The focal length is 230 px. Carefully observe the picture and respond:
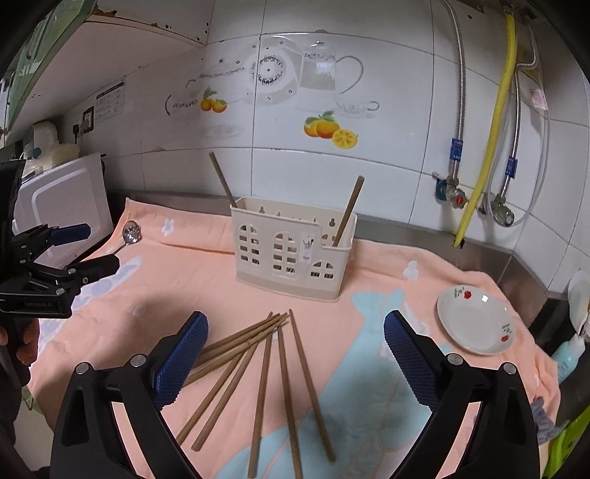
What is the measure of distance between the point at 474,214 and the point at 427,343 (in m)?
0.453

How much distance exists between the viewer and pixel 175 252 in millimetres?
468

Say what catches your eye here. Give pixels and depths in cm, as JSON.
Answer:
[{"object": "towel", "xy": [207, 280], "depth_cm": 40.1}, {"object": "holder", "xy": [291, 254], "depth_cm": 34.6}, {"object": "towel-covered worktop", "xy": [369, 405], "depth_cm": 21.7}]

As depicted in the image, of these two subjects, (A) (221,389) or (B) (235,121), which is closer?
(A) (221,389)

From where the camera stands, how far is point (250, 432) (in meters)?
0.183

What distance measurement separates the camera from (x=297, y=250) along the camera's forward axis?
0.340 metres

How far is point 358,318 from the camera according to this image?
35.0cm

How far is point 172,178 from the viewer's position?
47.8 centimetres

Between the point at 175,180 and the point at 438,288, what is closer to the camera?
the point at 438,288

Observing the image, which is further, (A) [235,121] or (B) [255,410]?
(A) [235,121]

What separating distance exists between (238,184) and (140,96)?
38.1 centimetres

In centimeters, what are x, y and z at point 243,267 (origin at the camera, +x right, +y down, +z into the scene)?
(-8.9, 3.0, 39.2)

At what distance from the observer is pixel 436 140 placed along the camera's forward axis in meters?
0.324

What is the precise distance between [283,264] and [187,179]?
321 mm

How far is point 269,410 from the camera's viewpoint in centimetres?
21.1

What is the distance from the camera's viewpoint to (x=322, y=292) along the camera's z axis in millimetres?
373

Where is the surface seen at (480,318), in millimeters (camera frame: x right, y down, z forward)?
(365, 134, 319)

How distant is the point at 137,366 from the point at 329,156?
413 mm
